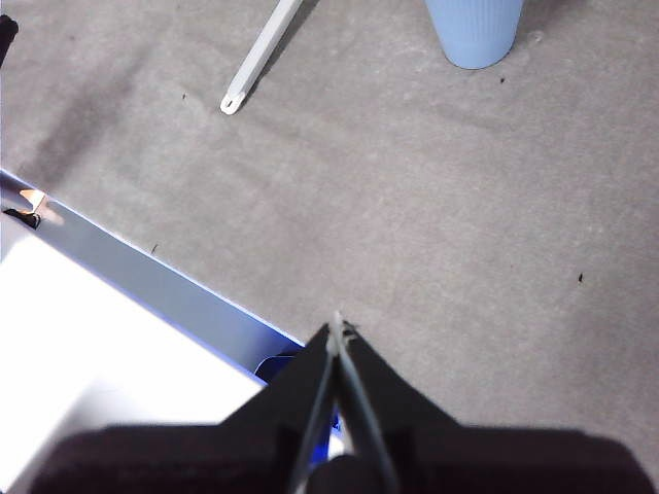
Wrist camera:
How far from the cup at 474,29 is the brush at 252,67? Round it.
about 8 in
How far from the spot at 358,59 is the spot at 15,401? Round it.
about 18 in
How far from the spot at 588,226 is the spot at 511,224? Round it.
about 2 in
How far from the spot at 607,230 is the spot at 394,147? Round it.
about 7 in
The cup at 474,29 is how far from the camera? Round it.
about 13 in
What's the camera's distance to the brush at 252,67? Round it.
about 17 in
